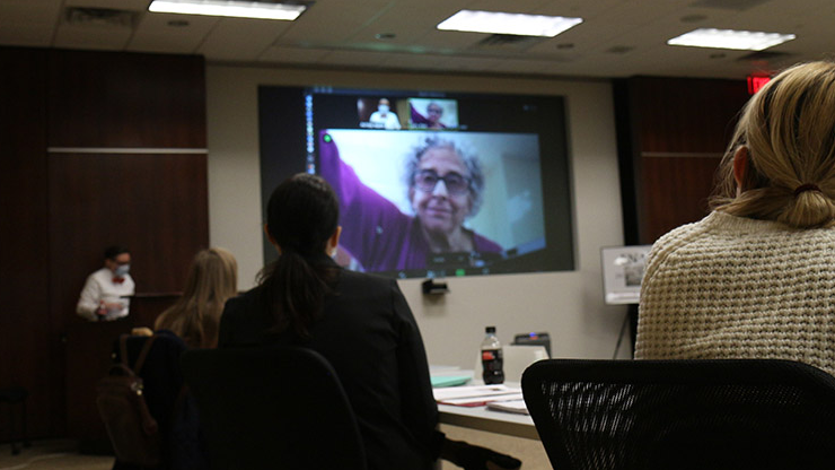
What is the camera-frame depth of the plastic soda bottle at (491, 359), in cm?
339.6
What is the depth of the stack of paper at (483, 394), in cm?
298.6
